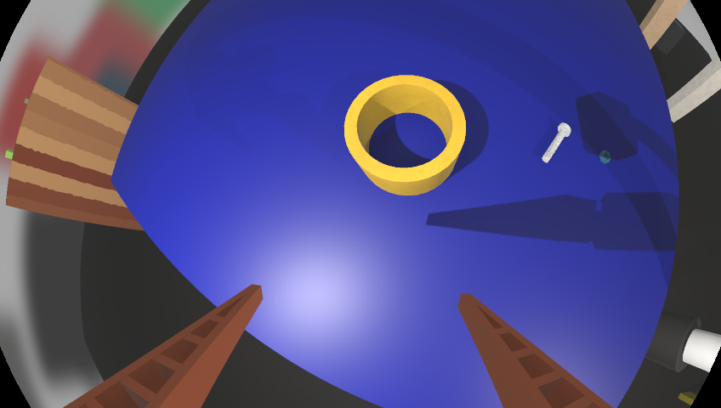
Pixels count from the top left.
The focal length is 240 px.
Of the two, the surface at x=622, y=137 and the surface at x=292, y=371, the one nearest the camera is the surface at x=622, y=137.
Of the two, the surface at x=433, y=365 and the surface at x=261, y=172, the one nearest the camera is the surface at x=433, y=365.
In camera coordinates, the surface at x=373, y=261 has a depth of 0.213 m.
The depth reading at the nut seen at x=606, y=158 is 0.165 m.
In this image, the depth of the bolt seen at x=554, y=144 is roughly 0.178 m.
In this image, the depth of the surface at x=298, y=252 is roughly 0.232 m.
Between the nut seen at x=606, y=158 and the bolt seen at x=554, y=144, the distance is 0.086 m.
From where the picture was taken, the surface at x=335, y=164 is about 0.239 m away.
